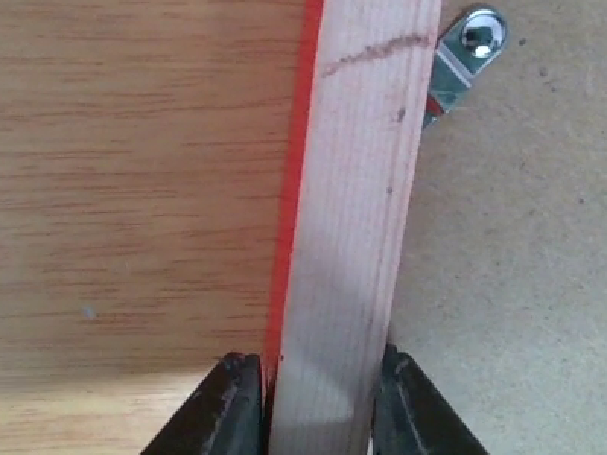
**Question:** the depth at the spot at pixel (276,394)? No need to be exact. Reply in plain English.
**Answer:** Looking through the camera, the spot at pixel (276,394) is about 3 inches away.

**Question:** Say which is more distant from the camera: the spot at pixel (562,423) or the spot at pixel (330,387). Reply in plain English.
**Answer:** Between the spot at pixel (562,423) and the spot at pixel (330,387), the one lying at greater depth is the spot at pixel (562,423).

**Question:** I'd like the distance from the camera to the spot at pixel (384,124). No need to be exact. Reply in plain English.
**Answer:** By my estimate, the spot at pixel (384,124) is 3 inches from the camera.

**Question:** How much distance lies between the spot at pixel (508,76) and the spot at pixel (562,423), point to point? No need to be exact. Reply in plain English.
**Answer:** The spot at pixel (508,76) and the spot at pixel (562,423) sit about 3 inches from each other.

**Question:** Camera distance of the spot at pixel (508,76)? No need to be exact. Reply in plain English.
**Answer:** The depth at the spot at pixel (508,76) is 4 inches.

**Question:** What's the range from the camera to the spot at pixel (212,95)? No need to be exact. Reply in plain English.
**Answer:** Looking through the camera, the spot at pixel (212,95) is about 4 inches away.

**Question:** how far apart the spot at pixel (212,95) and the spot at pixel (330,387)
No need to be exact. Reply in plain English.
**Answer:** The estimated distance from the spot at pixel (330,387) to the spot at pixel (212,95) is 2 inches.

